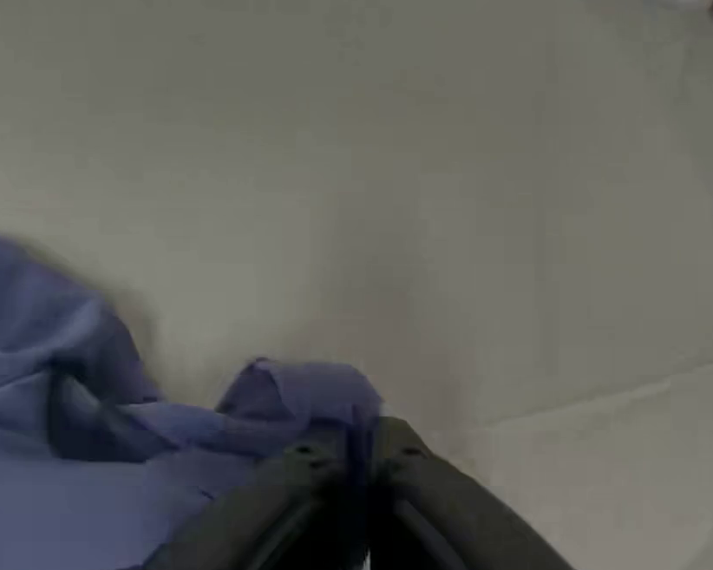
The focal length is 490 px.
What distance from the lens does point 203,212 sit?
0.325m

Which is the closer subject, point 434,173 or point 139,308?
point 139,308

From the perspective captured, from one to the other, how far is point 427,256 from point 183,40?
13.91 inches

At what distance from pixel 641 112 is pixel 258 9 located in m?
0.443

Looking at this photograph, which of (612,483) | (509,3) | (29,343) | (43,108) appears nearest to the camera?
(29,343)

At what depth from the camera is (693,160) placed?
1.299ft

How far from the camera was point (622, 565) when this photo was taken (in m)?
0.220

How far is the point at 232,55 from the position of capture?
0.439 m

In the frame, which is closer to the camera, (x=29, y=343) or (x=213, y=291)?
(x=29, y=343)

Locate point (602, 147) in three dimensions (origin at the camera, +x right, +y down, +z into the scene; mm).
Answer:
(223, -119, 397)

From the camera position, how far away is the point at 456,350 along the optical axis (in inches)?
11.26

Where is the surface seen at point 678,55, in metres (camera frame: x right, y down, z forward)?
(0.443, -0.297, 0.526)

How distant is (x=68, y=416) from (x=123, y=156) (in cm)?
22.4

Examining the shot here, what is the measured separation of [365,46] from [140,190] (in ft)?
0.915

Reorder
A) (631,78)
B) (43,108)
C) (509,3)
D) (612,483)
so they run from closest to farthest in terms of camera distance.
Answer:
1. (612,483)
2. (43,108)
3. (631,78)
4. (509,3)

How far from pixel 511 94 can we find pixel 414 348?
0.944 ft

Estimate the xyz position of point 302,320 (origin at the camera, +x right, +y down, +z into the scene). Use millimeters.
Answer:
(-32, 21, 289)

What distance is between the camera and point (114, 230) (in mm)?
310

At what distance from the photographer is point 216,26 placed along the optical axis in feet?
1.549

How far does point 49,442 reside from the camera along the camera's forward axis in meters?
0.197

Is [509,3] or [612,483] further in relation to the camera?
[509,3]

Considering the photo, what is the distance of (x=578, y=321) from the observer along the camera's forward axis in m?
0.300

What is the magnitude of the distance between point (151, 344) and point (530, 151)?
323 millimetres
